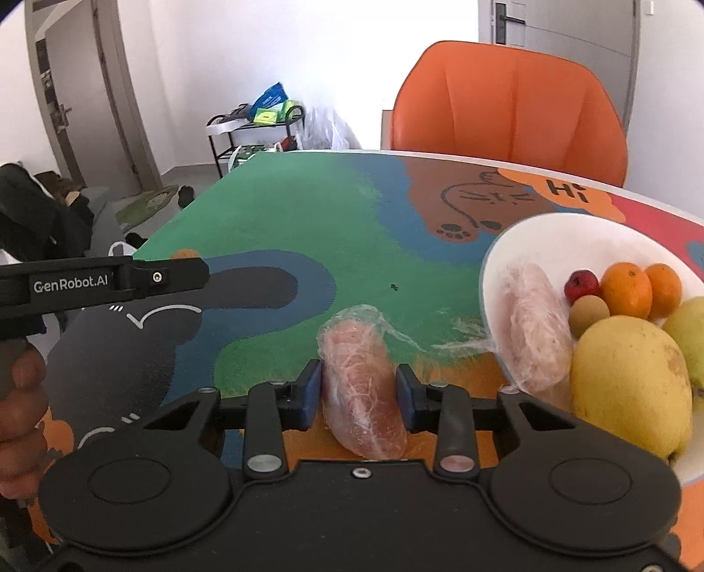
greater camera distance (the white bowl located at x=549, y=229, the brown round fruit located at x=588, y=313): the white bowl
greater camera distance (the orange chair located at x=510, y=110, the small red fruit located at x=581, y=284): the orange chair
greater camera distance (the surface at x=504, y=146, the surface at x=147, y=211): the surface at x=147, y=211
